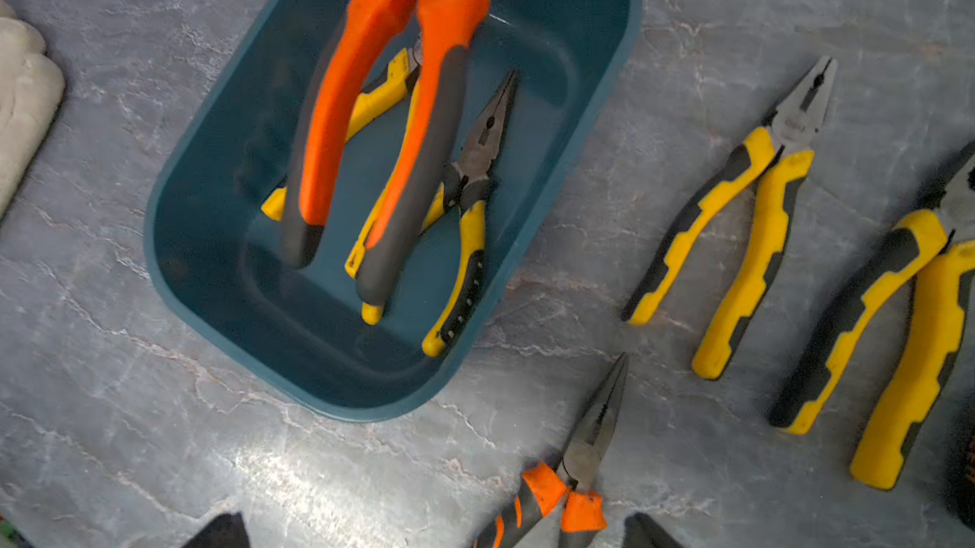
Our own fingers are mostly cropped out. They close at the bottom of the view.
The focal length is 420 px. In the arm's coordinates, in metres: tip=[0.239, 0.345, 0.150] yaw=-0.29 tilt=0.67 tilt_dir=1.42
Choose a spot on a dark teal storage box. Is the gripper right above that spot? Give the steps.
Dark teal storage box: at (279, 316)
Where the gripper would land: (457, 454)
Offset right in the picture ≈ -0.102 m
Offset up in the picture ≈ 0.071 m
Picture right, in the arm's axes = (cos(yaw), sin(yaw)) = (cos(-0.29), sin(-0.29)) = (0.958, -0.286)
Picture up, in the arm's axes = (-sin(yaw), cos(yaw)) = (0.286, 0.958)
Move = offset right × picture right + offset up × picture up = -0.102 × (0.958, -0.286) + 0.071 × (0.286, 0.958) = (-0.077, 0.097) m
New position = tip + move = (0.239, 0.345) + (-0.077, 0.097) = (0.162, 0.442) m
Distance to move = √((-0.077)² + 0.097²) = 0.124 m
Lined up (within 0.02 m)? 0.124 ≥ 0.02, so no
